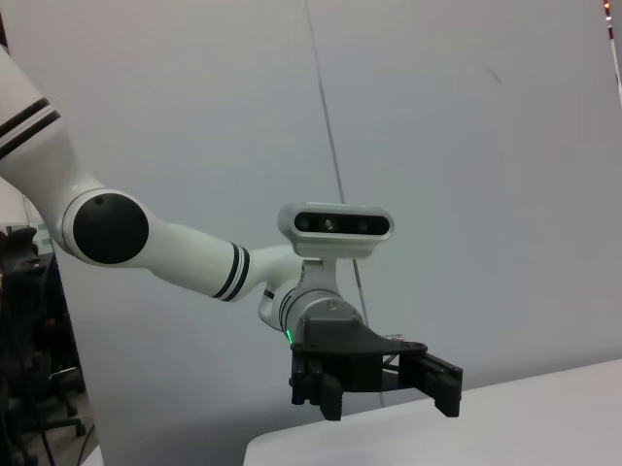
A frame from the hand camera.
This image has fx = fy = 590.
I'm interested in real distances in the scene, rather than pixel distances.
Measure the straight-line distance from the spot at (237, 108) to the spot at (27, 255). 105.1 inches.
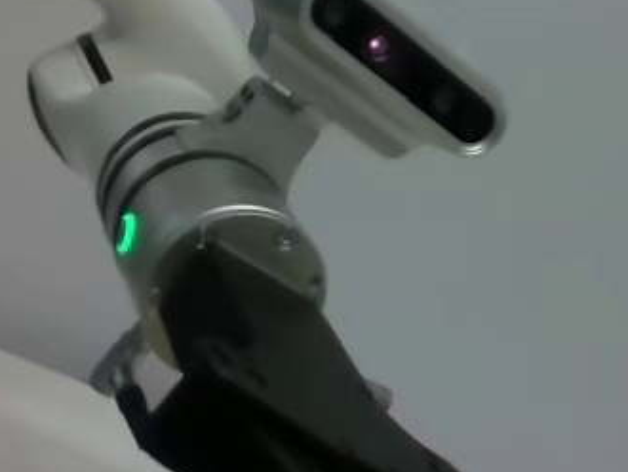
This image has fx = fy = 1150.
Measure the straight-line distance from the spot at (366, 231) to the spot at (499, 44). 6.2 inches.
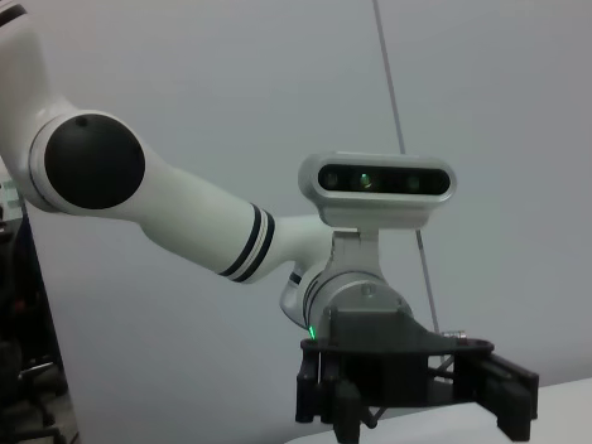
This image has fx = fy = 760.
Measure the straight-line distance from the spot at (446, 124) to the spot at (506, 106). 2.7 inches.
